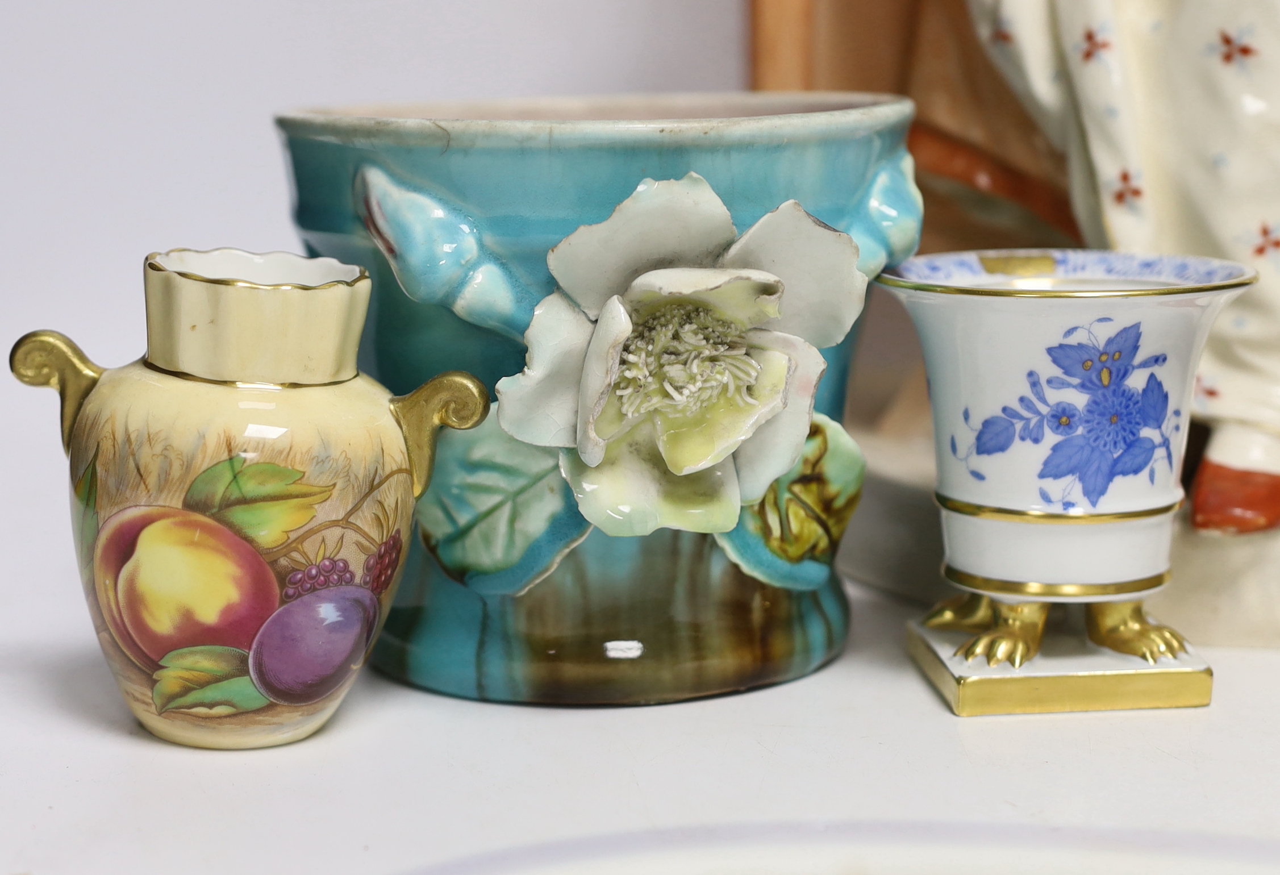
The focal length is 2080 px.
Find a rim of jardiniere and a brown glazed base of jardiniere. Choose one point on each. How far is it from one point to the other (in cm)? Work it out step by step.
Rim of jardiniere: pixel (608, 122), depth ~ 45.1 cm
Brown glazed base of jardiniere: pixel (611, 629), depth ~ 48.3 cm
Offset across the image ~ 11.3 cm
Depth offset = 48.3 - 45.1 = 3.2 cm
Straight-line distance = sqrt(offset across the image**2 + depth offset**2) = sqrt(11.3**2 + 3.2**2) = 11.7 cm
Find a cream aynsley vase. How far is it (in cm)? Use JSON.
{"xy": [241, 491], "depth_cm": 43.6}
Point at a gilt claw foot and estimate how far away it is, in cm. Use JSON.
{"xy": [1132, 631], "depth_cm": 49.3}
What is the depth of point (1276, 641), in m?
0.523
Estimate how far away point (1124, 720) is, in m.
0.483
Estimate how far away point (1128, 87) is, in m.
0.537
